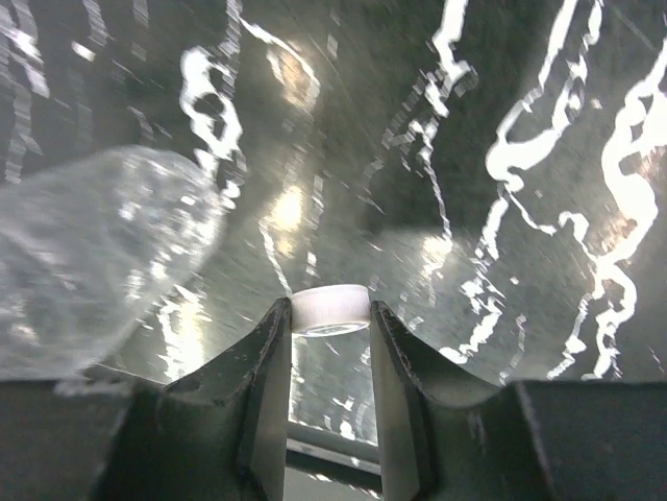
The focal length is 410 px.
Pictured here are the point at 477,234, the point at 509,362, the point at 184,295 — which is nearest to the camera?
the point at 477,234

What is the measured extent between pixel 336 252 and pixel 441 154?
6.5cm

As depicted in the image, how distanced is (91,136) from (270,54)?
0.10m

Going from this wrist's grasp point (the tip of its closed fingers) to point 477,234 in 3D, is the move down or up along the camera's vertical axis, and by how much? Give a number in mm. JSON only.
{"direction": "up", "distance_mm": 28}

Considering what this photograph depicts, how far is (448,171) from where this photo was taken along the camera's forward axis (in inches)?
6.47

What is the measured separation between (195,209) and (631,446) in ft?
0.65

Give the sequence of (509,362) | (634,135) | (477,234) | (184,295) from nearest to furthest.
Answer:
1. (634,135)
2. (477,234)
3. (509,362)
4. (184,295)

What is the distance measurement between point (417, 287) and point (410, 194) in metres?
0.04

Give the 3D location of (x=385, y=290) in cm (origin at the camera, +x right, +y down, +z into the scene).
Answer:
(2.3, 1.7, 19.6)

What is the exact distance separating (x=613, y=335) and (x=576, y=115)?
9.8cm

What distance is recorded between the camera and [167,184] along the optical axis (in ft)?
0.66

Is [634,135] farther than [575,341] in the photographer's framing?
No

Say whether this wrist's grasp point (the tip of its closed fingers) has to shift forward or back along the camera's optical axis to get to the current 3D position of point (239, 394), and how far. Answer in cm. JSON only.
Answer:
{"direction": "back", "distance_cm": 8.1}

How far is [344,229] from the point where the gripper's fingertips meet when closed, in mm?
49

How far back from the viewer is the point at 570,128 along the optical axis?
0.15m

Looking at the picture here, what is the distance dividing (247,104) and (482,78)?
3.71 inches

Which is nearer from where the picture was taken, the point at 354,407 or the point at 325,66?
the point at 325,66

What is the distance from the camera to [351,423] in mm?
242

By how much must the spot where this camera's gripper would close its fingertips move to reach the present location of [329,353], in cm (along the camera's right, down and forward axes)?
(-0.2, 3.4, 7.3)

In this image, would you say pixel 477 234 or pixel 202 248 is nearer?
pixel 477 234

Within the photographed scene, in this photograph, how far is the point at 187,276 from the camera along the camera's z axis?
223mm

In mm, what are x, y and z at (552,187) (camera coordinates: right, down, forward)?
(84, -26, 157)

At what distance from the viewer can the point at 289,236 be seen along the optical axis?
196 millimetres

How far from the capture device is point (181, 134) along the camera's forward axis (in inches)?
7.32

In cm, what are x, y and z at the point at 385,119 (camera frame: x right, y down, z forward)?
(1.9, -5.4, 16.2)

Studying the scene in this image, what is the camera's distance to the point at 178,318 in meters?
0.24

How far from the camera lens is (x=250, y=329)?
0.23 m
